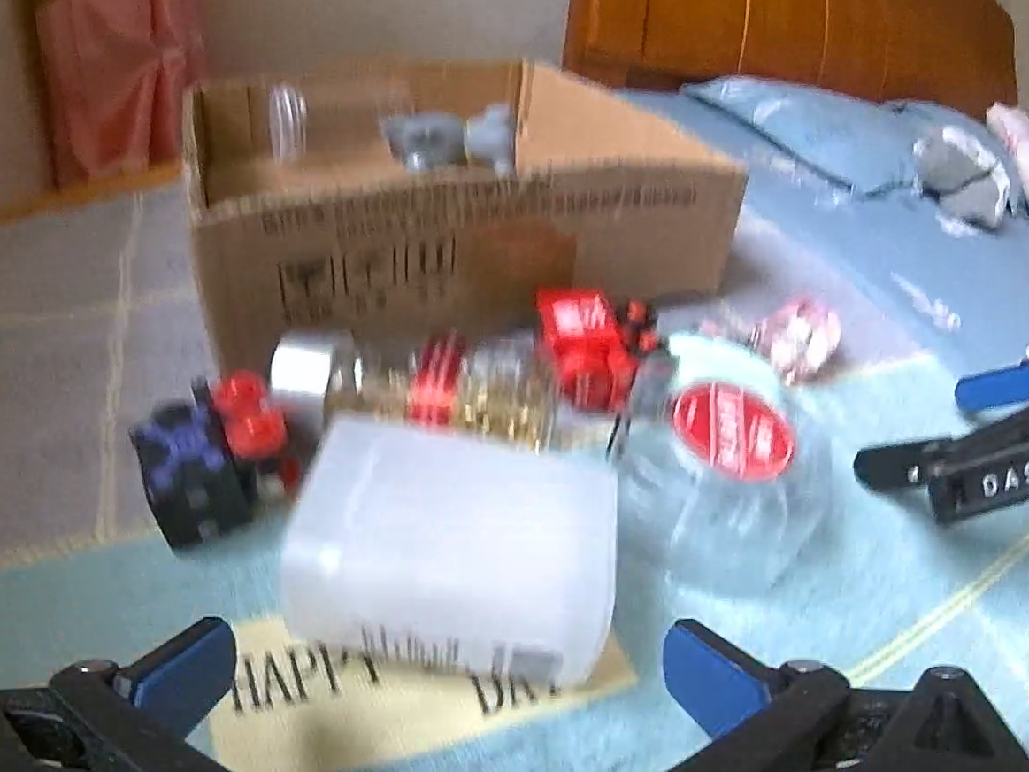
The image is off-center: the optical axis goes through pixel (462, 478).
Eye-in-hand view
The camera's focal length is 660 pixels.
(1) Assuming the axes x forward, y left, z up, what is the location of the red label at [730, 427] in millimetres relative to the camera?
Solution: (197, -89, 13)
